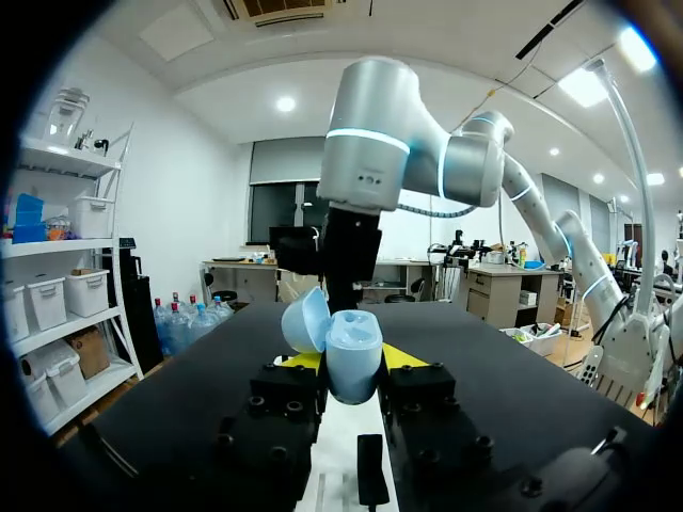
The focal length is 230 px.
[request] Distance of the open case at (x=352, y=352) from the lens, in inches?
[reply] It's 3.5 in away.
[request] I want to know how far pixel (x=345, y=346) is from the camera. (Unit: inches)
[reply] The depth is 3.5 in.
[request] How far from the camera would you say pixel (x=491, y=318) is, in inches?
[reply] Close to 61.7 in.
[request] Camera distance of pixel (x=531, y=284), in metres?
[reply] 1.660 m, roughly.
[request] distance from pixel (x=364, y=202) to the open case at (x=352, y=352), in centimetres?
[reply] Around 16.0 cm, point to point.
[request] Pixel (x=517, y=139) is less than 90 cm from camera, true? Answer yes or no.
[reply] No.
